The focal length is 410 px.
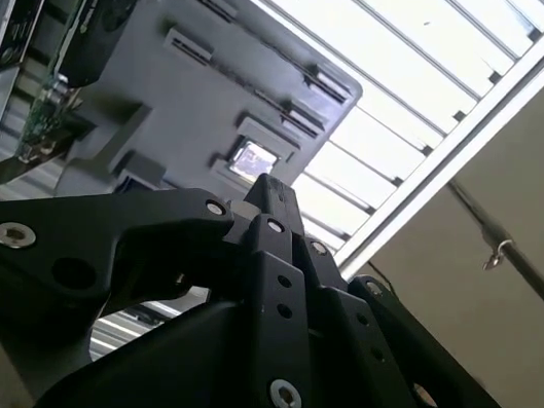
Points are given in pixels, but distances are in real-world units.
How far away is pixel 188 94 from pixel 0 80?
157 millimetres

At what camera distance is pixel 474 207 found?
0.620 meters

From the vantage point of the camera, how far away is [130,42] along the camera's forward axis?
317 millimetres

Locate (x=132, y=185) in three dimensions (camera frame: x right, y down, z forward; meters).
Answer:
(-0.119, -0.016, 0.341)

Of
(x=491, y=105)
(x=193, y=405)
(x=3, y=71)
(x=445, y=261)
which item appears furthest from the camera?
(x=445, y=261)

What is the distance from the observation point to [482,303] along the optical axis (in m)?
1.573

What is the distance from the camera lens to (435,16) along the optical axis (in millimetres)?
323

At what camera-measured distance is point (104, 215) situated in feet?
0.284

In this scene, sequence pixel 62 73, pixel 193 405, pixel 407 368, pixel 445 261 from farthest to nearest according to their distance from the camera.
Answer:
pixel 445 261
pixel 62 73
pixel 407 368
pixel 193 405

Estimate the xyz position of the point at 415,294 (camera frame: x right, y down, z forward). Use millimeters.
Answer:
(541, 341, 1540)

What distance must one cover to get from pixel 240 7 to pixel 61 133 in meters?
0.173

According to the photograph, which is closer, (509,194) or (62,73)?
(62,73)

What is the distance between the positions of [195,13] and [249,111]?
86 mm

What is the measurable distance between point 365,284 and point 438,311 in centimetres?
164.8

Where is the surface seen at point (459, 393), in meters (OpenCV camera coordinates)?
(0.039, 0.039, 0.084)

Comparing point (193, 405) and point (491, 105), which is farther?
point (491, 105)

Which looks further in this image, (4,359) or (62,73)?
(62,73)

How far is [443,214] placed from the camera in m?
1.352

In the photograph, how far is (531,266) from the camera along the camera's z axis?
1.628 ft

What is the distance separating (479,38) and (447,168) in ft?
0.376

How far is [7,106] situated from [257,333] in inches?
14.77

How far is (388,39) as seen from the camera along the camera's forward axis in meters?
0.331

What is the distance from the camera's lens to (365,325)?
0.294 ft
